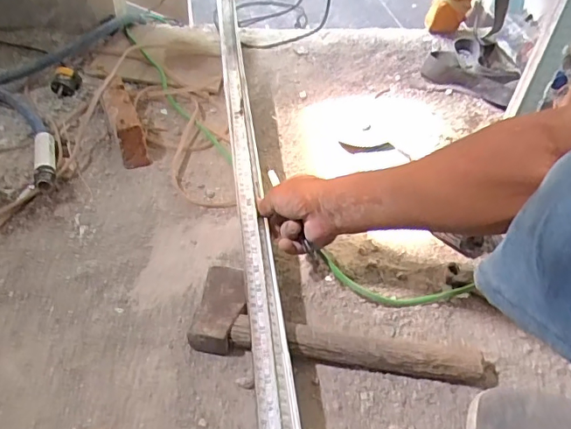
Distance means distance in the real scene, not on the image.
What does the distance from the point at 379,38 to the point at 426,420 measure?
797mm

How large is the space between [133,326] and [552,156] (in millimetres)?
436

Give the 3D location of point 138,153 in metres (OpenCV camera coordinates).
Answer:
(-0.211, -0.087, 0.731)

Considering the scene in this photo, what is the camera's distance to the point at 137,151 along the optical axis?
72.9 centimetres

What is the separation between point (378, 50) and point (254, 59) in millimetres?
254

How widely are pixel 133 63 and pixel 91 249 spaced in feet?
1.354

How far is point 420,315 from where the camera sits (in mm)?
579

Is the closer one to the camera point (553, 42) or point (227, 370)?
point (227, 370)

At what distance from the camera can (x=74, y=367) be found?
20.23 inches

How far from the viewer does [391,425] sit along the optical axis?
49.1 cm

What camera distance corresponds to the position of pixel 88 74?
2.854ft

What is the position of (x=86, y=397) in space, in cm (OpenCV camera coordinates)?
(-19.2, 17.6, 48.9)

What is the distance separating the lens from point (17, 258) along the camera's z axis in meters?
0.597

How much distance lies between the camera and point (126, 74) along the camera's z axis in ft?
2.871

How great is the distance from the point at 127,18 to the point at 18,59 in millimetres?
217

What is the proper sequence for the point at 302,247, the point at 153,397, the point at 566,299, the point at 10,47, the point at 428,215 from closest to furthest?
1. the point at 566,299
2. the point at 428,215
3. the point at 153,397
4. the point at 302,247
5. the point at 10,47

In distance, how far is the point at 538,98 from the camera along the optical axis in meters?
0.655

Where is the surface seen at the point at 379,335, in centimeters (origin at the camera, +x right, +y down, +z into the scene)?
(10.4, 13.3, 55.7)

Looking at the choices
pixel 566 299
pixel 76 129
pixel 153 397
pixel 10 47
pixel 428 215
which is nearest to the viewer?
pixel 566 299

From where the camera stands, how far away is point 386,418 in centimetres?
49.7

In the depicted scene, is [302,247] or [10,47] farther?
[10,47]

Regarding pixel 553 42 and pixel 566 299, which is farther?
pixel 553 42

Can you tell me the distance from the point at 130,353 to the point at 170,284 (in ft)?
0.314
